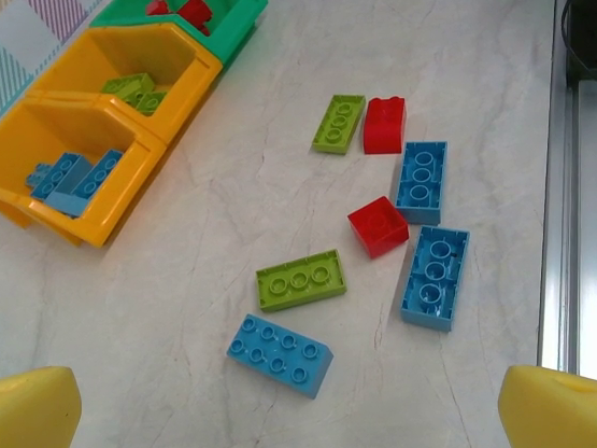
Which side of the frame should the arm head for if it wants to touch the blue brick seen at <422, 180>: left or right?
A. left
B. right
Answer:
B. right
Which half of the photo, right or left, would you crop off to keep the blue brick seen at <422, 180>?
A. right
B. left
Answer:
B. left
